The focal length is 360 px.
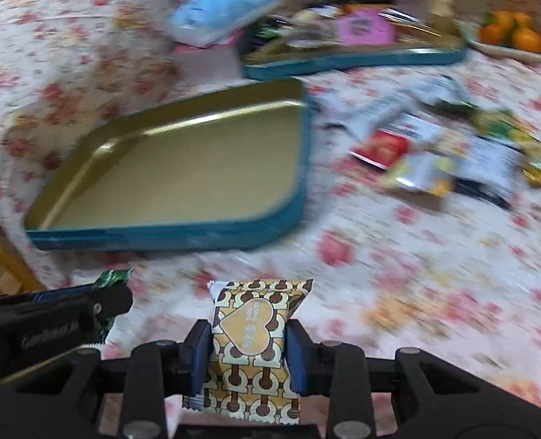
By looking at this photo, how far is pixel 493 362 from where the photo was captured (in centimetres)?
15.6

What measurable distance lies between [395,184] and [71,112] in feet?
1.295

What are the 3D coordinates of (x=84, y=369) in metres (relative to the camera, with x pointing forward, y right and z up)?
(0.072, -0.044, -0.036)

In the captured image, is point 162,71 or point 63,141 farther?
point 162,71

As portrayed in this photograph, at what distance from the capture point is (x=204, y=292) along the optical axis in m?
0.263

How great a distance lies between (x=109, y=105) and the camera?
453mm

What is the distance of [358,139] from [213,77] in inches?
11.09

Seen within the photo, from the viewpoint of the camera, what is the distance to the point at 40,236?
0.306 metres

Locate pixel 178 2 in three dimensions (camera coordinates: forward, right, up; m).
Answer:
(0.509, -0.149, 0.368)

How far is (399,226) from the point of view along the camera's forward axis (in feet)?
0.790

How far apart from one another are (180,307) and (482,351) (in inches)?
8.38

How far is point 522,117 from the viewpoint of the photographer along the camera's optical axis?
0.920ft

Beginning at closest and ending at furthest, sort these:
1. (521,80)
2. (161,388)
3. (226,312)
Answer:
(161,388), (226,312), (521,80)

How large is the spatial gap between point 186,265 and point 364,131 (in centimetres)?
19.5

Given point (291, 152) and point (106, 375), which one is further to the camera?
point (291, 152)

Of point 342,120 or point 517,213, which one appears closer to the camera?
point 517,213

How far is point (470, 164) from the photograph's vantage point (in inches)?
9.30

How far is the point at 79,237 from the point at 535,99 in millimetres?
482

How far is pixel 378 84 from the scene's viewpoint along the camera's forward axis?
1.232 ft

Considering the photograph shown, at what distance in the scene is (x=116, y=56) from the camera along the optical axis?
0.432 m

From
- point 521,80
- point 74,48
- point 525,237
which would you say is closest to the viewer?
point 525,237

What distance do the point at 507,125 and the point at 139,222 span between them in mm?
351

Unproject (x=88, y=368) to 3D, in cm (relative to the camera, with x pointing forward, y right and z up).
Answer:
(7.4, -4.4, -3.6)
